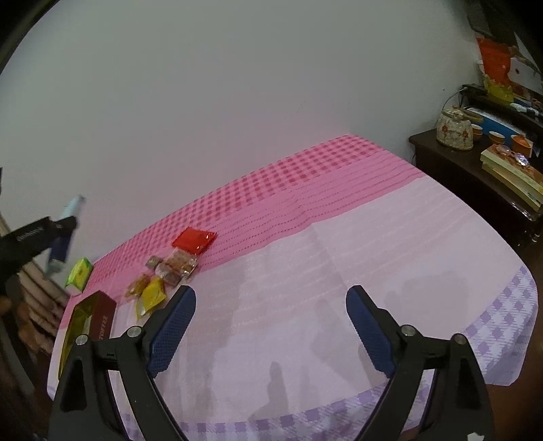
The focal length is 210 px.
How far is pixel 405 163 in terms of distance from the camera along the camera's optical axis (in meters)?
0.340

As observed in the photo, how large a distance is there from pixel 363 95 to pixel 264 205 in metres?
0.431

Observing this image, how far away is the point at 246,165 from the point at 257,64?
27.6 centimetres

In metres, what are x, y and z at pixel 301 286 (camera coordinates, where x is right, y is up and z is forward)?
(0.038, -0.069, 0.250)

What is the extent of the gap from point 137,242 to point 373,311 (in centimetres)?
65.0

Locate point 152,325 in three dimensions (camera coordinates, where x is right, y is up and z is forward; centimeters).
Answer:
(-5.0, -4.0, 7.1)

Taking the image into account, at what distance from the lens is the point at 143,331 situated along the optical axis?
67 millimetres

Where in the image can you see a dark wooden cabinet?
[457,166]

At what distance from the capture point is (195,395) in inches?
7.14

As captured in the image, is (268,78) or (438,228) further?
(268,78)

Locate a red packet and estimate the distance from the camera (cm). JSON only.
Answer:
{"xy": [193, 240], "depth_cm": 39.9}

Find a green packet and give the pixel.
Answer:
[79,274]

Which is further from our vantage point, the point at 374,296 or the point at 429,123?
the point at 429,123

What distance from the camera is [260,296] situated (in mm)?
261

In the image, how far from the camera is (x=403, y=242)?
9.10 inches

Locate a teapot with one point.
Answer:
[455, 129]

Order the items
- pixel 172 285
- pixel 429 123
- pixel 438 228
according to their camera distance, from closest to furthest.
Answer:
pixel 438 228, pixel 172 285, pixel 429 123

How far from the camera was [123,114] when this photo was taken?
380 millimetres

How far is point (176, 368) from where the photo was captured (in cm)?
21.6

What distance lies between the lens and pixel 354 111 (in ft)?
1.590

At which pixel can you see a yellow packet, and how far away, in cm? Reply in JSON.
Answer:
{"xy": [152, 295], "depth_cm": 31.1}

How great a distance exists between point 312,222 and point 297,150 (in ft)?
0.971

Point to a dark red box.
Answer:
[88, 322]
